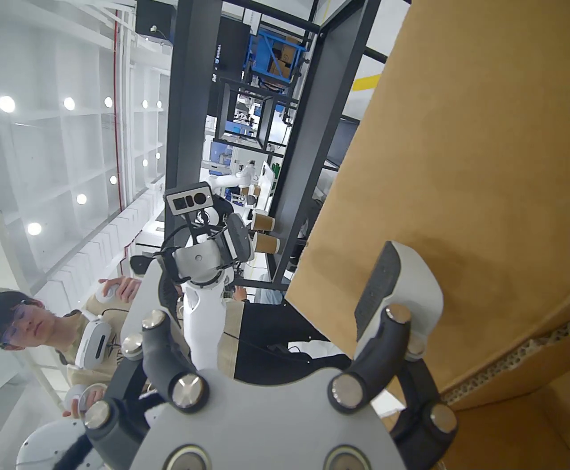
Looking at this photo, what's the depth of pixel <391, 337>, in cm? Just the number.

6.4

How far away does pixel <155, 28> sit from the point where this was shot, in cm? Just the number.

244.5

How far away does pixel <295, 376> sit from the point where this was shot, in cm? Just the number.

76.8

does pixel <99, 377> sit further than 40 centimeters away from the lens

Yes

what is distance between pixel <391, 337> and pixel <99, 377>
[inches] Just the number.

34.7

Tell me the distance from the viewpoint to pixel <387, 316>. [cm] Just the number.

6.9

